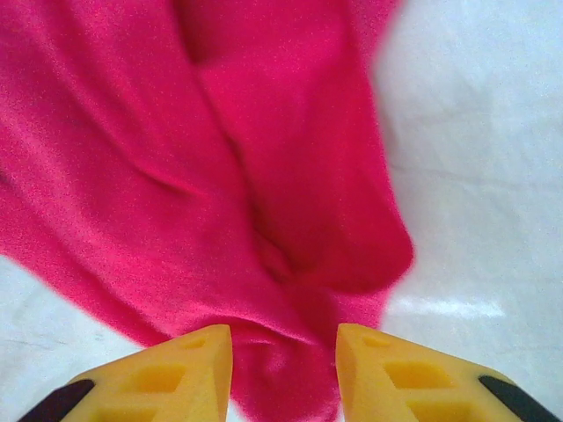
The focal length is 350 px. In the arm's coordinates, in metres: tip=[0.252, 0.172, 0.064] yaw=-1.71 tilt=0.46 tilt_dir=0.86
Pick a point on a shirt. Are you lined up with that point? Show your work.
Shirt: at (281, 264)
Where the gripper would land: (332, 272)
Error right in the image ≈ -0.022 m
Error up in the image ≈ 0.001 m
Image right, in the arm's axes = (cos(yaw), sin(yaw)) = (cos(-1.71), sin(-1.71)) = (-0.139, -0.990)
Image up, in the arm's axes = (-sin(yaw), cos(yaw)) = (0.990, -0.139)
Move = error right · image right + error up · image up = -0.022 · (-0.139, -0.990) + 0.001 · (0.990, -0.139) = (0.004, 0.022) m
Target = tip + move = (0.252, 0.172) + (0.004, 0.022) = (0.256, 0.194) m
Distance to move = √(0.004² + 0.022²) = 0.022 m
Lined up (within 0.02 m)? 0.022 ≥ 0.02, so no
